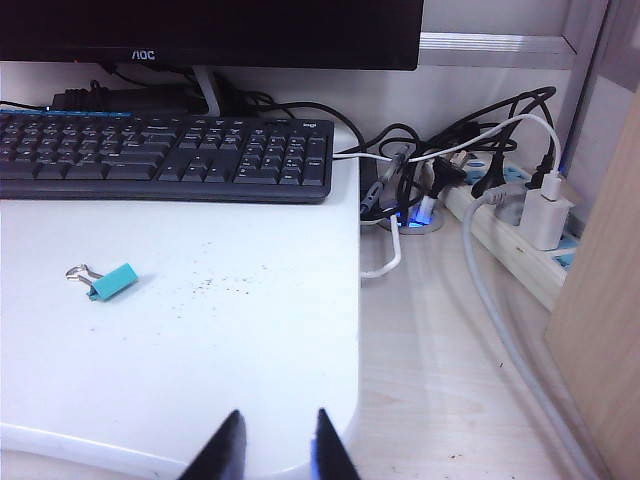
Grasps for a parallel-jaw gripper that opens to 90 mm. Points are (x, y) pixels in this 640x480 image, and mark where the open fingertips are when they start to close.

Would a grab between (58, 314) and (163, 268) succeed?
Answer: Yes

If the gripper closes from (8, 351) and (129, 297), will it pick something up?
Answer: No

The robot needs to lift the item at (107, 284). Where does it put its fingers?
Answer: [[97, 272], [135, 307]]

